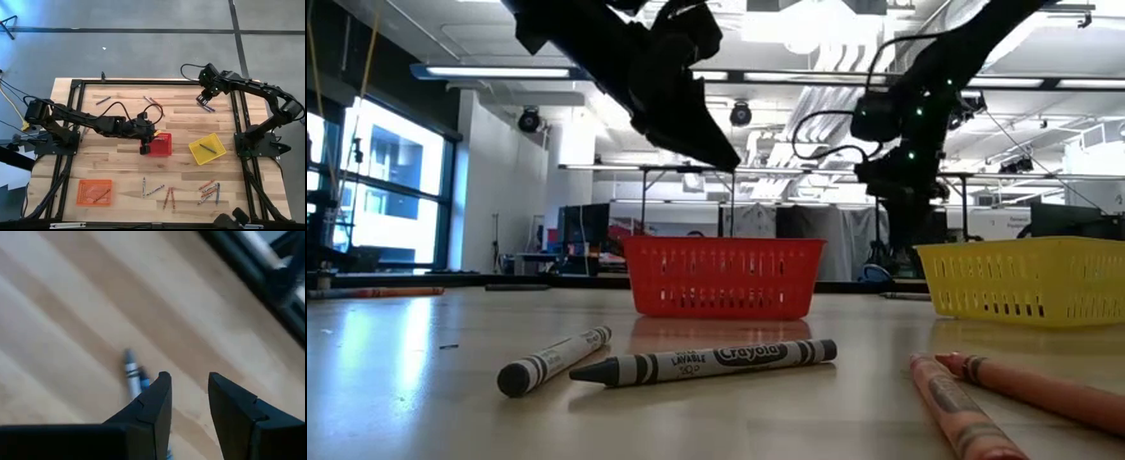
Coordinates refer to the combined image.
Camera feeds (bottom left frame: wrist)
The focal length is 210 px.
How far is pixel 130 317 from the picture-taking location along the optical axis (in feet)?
0.589

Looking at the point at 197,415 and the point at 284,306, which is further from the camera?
the point at 197,415

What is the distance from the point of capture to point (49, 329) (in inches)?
6.95

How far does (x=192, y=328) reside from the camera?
7.19 inches

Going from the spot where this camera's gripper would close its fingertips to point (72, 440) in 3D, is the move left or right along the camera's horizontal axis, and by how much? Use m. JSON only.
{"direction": "left", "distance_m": 0.035}

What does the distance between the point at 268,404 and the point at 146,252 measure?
15.8 centimetres

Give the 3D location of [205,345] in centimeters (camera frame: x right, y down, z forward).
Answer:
(4.8, 0.0, 18.4)

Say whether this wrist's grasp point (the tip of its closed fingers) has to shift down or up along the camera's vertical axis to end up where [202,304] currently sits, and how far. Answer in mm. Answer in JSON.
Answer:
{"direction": "up", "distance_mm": 56}

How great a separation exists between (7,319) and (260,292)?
214 millimetres

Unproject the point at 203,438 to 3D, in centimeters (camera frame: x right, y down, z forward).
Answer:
(4.8, 8.7, 18.6)

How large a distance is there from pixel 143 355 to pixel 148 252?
0.089 m

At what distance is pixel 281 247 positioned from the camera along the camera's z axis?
0.189 metres

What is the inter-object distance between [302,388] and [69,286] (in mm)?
237

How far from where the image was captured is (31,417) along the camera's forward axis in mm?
178

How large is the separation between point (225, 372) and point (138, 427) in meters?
0.164

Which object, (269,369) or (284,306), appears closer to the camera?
(284,306)

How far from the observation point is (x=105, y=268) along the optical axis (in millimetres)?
177

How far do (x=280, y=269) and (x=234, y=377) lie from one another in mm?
102

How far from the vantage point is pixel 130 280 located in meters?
0.179

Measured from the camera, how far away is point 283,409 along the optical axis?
190 millimetres

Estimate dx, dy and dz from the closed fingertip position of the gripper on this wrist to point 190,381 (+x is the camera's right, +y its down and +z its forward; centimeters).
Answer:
(1.3, 1.4, 7.7)

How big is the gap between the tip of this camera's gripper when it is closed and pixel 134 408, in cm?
4.9

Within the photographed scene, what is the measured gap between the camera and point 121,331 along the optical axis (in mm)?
179

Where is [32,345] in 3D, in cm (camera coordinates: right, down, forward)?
(-9.7, 0.0, 17.6)
